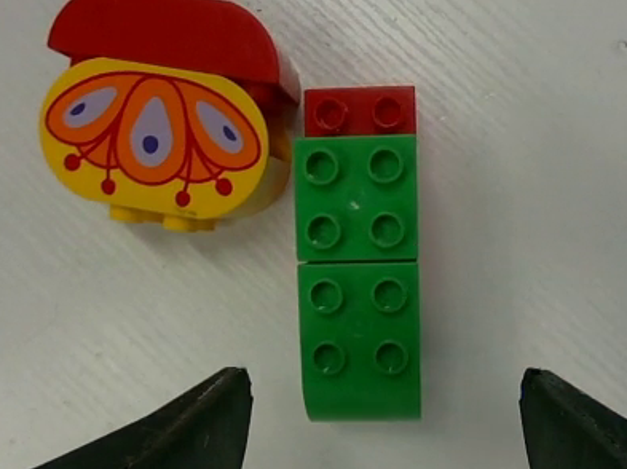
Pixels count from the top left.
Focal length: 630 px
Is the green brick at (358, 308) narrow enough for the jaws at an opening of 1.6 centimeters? No.
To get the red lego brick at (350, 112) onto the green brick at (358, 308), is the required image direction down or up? down
